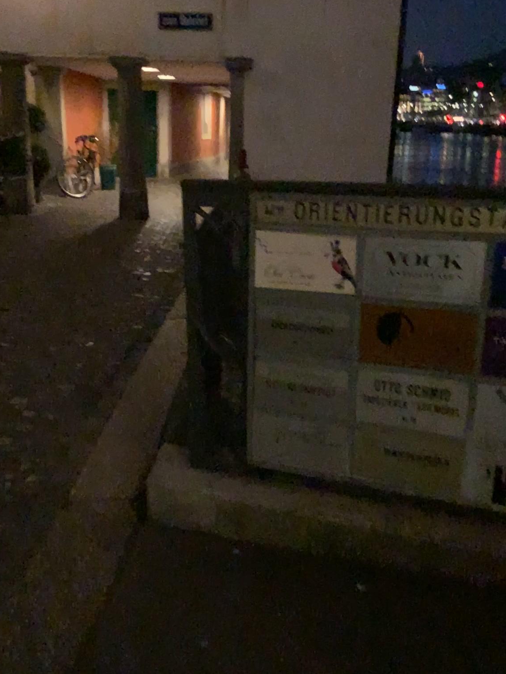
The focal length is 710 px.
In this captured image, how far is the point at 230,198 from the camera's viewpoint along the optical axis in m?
2.22

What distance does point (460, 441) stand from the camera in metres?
2.09

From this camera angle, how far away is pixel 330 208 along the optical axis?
2.07 metres

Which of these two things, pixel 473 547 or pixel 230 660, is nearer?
pixel 230 660

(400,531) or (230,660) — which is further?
(400,531)

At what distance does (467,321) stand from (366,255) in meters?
0.34

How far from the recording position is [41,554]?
2356 mm

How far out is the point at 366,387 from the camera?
7.12 ft

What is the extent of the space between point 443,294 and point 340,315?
312 millimetres

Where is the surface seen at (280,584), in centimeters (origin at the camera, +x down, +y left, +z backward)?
(76, -8, -216)

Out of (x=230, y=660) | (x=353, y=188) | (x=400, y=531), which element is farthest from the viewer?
(x=400, y=531)

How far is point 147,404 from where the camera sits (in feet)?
12.0

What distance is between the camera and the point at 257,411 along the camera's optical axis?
233cm

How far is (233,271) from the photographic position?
2965 mm

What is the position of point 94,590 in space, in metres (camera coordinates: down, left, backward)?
(0.79, 0.49, -2.18)

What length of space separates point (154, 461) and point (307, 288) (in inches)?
38.7

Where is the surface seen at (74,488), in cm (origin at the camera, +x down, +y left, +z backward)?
(60, 71, -279)

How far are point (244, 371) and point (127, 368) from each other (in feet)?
7.02

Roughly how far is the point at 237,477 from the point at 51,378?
2.07m

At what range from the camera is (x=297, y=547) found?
89.3 inches

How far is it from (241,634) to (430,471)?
74 cm

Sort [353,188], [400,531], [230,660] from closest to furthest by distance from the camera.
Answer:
[230,660] → [353,188] → [400,531]
